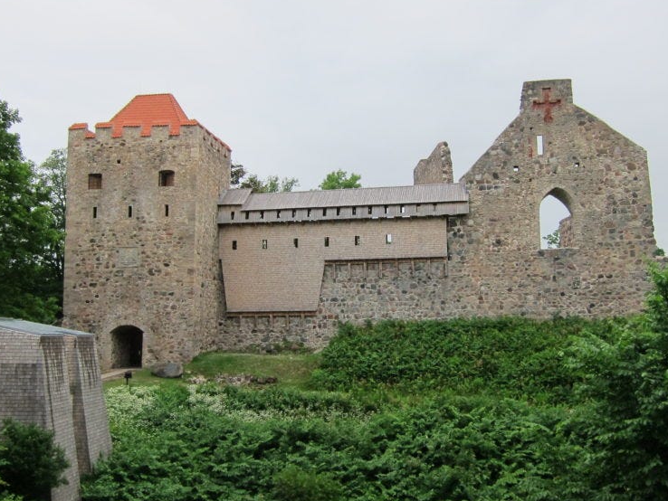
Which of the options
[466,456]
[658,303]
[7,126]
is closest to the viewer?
[658,303]

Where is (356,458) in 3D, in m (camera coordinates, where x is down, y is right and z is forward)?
(4.47, 0.48, 15.67)

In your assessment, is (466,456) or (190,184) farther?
(190,184)

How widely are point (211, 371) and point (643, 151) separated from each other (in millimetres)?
16759

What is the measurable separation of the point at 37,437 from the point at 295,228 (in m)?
14.7

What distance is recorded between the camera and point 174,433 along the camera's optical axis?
16821 millimetres

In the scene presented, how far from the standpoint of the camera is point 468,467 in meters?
15.1

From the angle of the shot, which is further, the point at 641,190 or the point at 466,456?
the point at 641,190

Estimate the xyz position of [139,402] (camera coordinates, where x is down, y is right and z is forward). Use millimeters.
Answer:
(3951, -5024, 19197)

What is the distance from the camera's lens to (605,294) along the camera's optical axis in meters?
24.9

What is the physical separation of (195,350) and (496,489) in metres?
13.2

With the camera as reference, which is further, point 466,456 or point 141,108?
point 141,108

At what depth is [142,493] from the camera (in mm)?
14182

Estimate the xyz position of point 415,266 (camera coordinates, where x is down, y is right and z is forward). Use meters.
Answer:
(0.57, 2.94, 25.90)

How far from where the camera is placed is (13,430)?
12943 millimetres

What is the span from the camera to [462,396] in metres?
19.4

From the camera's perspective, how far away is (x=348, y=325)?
2529 centimetres

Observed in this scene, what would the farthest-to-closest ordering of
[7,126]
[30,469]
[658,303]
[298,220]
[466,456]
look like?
[298,220] → [7,126] → [466,456] → [30,469] → [658,303]

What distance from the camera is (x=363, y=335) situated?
24508mm

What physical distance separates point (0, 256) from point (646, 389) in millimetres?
17862

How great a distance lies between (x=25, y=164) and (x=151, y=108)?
587cm

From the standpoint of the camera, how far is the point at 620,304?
24790 millimetres

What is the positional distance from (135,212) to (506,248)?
13.1m
